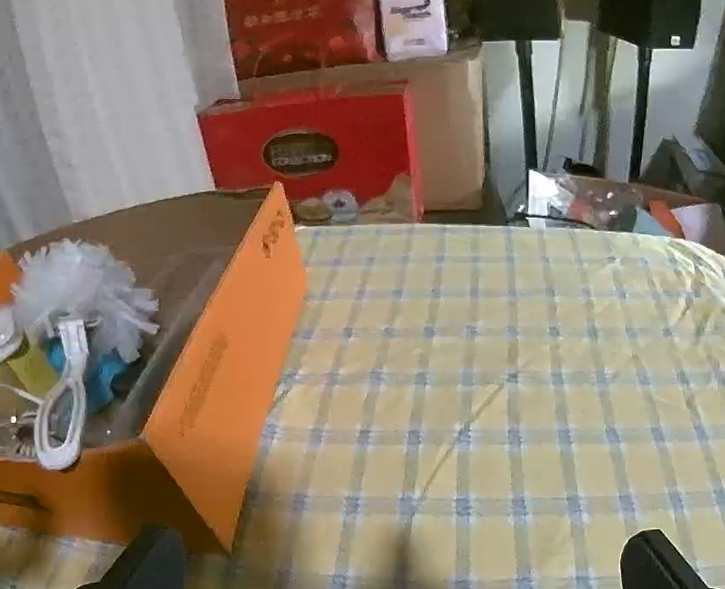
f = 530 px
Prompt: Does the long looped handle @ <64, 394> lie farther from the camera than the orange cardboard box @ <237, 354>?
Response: No

